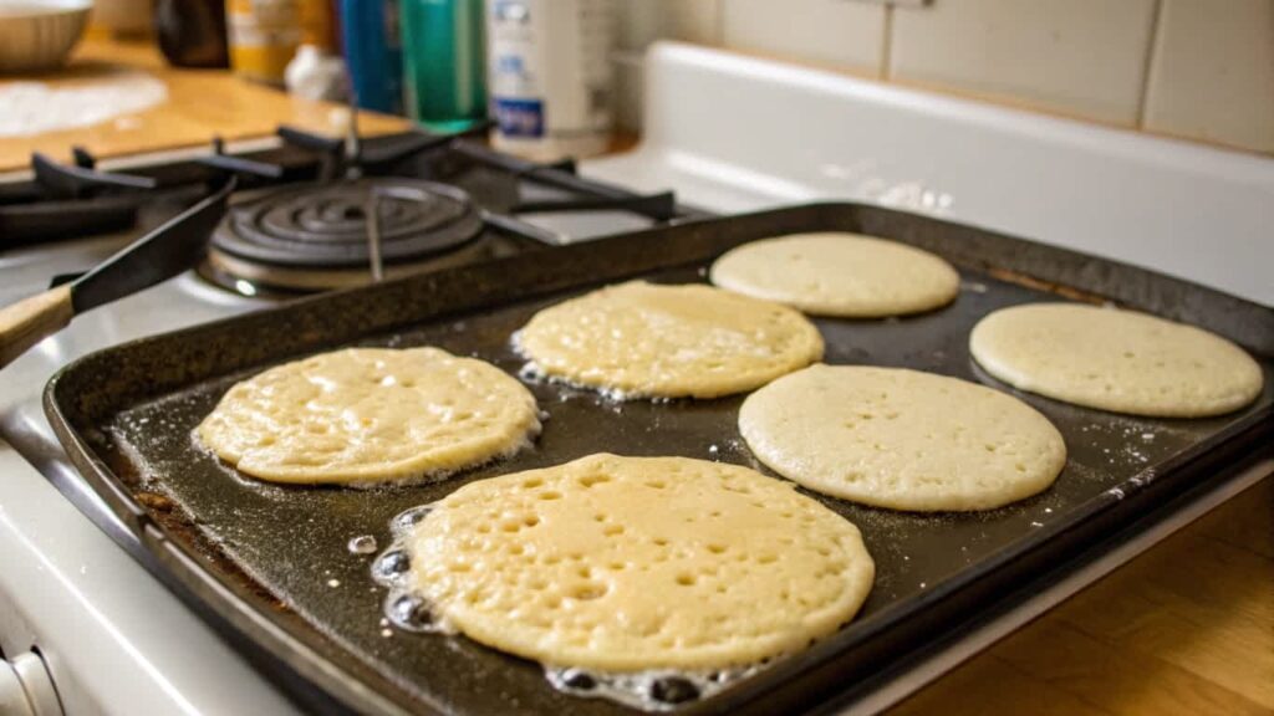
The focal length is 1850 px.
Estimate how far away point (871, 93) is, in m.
1.113
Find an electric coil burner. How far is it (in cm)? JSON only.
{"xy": [339, 234], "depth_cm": 101.6}
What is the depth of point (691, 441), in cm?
81.8
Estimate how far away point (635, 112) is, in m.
1.344
